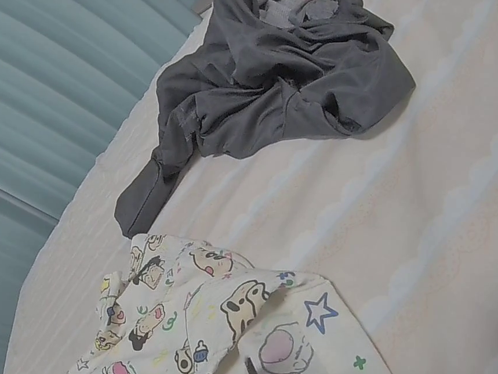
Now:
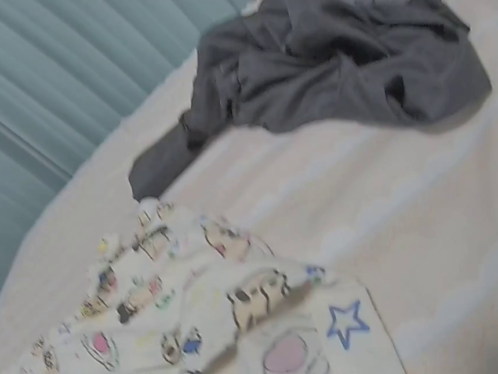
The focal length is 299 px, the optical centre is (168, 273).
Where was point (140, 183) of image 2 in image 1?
[127, 220]
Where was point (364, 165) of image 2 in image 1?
[316, 176]
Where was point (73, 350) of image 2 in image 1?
out of view
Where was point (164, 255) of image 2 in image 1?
[162, 283]
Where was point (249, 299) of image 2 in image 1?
[239, 308]
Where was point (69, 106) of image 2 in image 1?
[42, 153]
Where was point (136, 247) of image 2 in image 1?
[135, 280]
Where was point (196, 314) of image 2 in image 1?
[198, 328]
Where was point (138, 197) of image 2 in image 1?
[128, 234]
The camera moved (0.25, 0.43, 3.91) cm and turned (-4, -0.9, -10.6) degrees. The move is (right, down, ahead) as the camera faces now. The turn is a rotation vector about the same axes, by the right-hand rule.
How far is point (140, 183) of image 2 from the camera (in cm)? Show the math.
Same point in image 1: (127, 220)
Lens distortion: small
Without the rotation = (127, 220) rotated by (4, 0.9, 10.6) degrees = (144, 192)
Shift in y = 192 − 183 = 9 px, too small to triangulate
Depth ≈ 40.7 cm
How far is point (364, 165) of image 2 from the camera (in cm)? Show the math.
Same point in image 1: (316, 176)
Lens distortion: too large to triangulate
Depth ≈ 18.3 cm
